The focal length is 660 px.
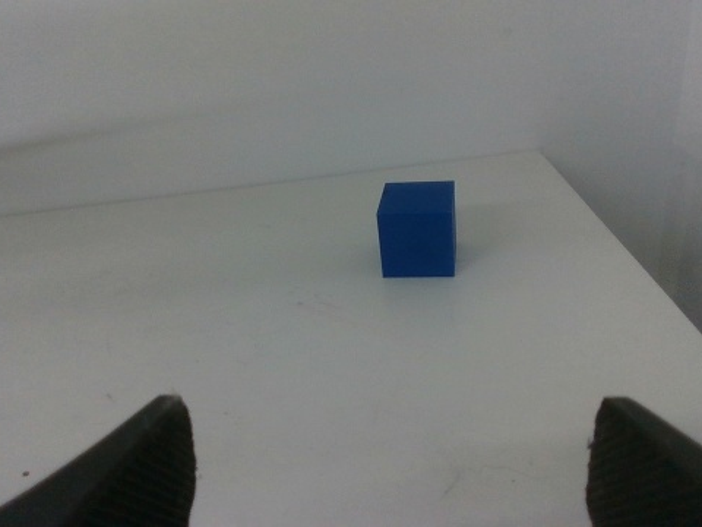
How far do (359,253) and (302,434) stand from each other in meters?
0.189

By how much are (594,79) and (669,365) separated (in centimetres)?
34.9

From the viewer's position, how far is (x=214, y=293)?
468 mm

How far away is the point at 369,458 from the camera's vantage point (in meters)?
0.313

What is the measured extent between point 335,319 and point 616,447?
1.044ft

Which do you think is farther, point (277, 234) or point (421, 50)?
point (421, 50)

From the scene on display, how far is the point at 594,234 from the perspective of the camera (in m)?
0.478

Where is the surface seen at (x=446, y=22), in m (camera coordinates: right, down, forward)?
(0.083, -0.209, 0.578)

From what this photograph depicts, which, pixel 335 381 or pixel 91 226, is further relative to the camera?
pixel 91 226

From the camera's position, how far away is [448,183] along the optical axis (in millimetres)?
459

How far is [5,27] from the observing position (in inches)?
21.87

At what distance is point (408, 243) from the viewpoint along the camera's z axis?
1.442ft

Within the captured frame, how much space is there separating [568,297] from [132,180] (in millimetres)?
418

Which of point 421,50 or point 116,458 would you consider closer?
point 116,458

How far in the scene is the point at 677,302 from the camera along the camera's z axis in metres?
0.679

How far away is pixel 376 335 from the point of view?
400 mm

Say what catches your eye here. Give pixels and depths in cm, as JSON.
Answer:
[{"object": "square-edged blue cube", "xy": [417, 229], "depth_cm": 43.1}]

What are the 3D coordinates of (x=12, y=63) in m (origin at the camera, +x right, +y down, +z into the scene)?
(-0.291, -0.172, 0.571)
